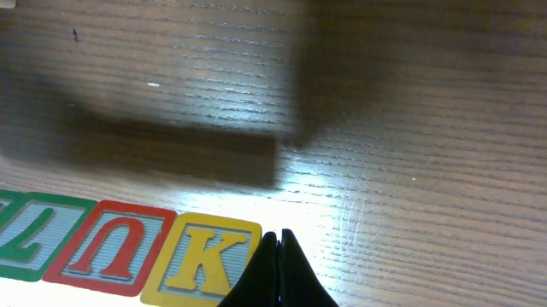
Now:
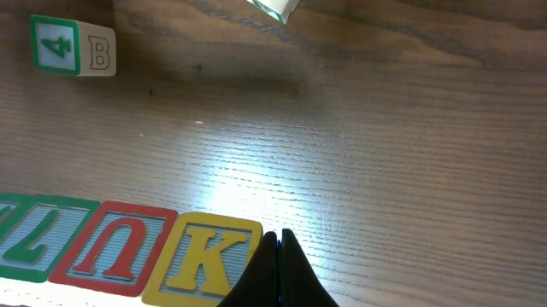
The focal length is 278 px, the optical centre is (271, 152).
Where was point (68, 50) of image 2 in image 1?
out of view
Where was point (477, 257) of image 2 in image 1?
out of view
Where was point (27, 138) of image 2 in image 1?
out of view
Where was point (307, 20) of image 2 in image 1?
out of view
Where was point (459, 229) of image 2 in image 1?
out of view
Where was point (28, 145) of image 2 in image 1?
out of view
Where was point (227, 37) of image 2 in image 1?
out of view
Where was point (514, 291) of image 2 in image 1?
out of view
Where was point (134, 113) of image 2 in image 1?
[56, 71]
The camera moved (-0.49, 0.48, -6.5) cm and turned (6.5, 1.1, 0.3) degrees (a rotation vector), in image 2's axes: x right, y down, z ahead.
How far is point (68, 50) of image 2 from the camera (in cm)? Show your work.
Match in image 1: out of view, so can't triangulate
Estimated depth ~ 15.3 cm
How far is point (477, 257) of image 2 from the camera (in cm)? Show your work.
Match in image 1: out of view, so can't triangulate
Estimated depth ~ 18.3 cm
